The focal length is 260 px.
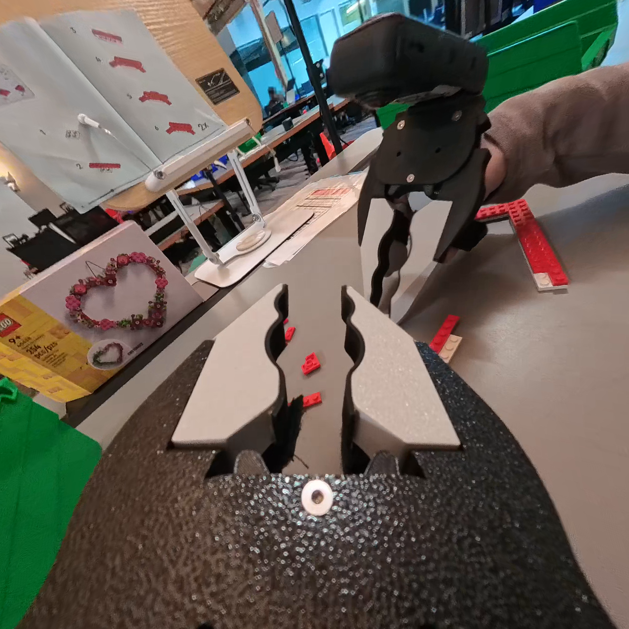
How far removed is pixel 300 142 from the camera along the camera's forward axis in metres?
1.97

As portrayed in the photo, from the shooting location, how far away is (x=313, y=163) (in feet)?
7.50

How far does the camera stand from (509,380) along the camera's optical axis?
0.529 ft

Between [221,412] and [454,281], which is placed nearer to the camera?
[221,412]

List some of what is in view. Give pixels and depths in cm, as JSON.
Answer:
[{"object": "red L-shaped assembly", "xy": [531, 238], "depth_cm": 22.5}, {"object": "stand", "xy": [197, 156], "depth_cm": 37.0}]

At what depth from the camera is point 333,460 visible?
17.0 centimetres

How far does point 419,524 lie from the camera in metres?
0.05

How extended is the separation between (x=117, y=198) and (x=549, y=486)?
0.46 meters

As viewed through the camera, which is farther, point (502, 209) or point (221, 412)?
point (502, 209)

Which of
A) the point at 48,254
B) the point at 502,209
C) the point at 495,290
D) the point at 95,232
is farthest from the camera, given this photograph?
the point at 95,232

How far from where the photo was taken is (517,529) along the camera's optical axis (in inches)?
1.93

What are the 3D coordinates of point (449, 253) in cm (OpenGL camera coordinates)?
(10.4, 4.7, -20.3)

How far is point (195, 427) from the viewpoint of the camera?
0.07 meters

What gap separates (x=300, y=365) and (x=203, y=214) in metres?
1.58

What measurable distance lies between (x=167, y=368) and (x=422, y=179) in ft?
1.10

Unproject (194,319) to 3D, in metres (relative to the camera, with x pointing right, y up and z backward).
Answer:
(-0.176, -0.007, -0.388)

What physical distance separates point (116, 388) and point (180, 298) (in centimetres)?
14.1

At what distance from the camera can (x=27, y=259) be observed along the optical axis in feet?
6.00
